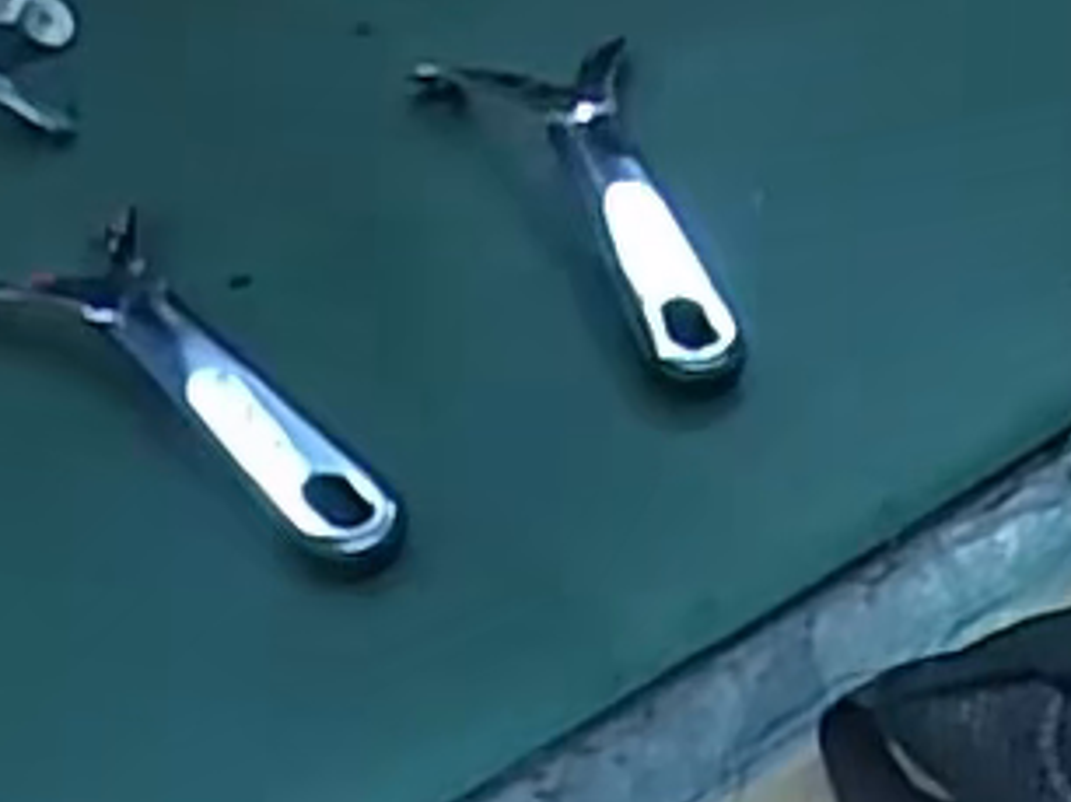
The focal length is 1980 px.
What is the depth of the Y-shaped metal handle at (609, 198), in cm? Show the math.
Endpoints: (444, 64), (721, 385)
Real span ≈ 14.9 cm
Apparent span = sqrt((721 - 444)^2 + (385 - 64)^2) = 424 px
Distance = focal length * real span / apparent span = 1980 * 14.9 / 424 = 69.6 cm
